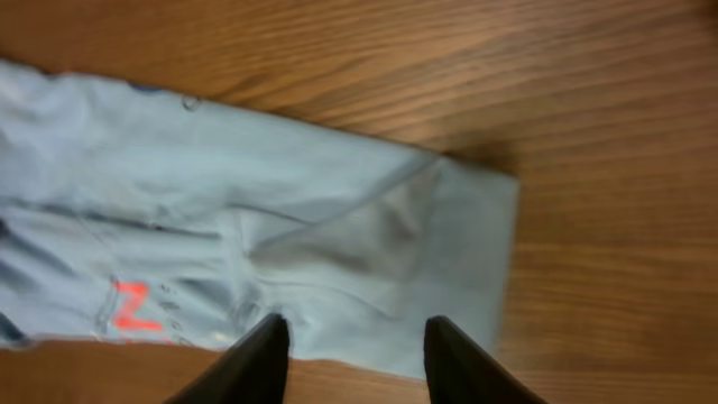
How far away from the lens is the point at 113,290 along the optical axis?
0.323m

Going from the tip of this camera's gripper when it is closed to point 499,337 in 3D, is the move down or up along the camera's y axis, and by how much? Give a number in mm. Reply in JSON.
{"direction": "down", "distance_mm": 53}

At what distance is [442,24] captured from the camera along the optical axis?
0.674 feet

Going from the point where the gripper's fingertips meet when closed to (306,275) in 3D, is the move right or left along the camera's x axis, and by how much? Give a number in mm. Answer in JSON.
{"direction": "left", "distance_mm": 34}

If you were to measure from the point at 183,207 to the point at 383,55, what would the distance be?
0.188 meters

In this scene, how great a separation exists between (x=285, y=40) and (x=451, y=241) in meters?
0.166

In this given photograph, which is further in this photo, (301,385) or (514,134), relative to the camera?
(301,385)

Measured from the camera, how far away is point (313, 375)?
11.16 inches

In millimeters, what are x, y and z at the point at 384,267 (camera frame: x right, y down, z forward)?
(19, 45, 243)

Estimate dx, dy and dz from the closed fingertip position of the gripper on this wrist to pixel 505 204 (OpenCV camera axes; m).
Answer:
(0.089, -0.032, 0.121)

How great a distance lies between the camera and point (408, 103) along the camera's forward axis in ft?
0.722

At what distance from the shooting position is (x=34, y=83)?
30.3 centimetres

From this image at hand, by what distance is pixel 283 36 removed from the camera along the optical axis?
0.767 ft

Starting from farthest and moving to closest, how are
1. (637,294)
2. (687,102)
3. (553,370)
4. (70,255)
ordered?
(70,255) → (553,370) → (637,294) → (687,102)

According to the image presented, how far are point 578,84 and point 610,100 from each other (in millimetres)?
18

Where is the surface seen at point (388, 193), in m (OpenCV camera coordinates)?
(0.021, -0.004, 0.233)

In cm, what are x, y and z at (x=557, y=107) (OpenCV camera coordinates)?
(11.0, -5.1, 19.8)

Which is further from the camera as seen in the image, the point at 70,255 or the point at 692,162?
the point at 70,255

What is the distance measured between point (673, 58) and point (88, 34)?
1.250 feet

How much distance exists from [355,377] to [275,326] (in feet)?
0.713

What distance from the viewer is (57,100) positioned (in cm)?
29.9

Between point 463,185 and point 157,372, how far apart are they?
320mm

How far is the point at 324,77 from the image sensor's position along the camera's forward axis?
231 millimetres

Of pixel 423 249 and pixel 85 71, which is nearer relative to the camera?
pixel 423 249

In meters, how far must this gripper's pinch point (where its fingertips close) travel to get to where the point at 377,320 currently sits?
0.166

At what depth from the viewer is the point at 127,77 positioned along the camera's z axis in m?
0.275

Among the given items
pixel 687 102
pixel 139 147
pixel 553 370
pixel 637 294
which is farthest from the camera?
pixel 139 147
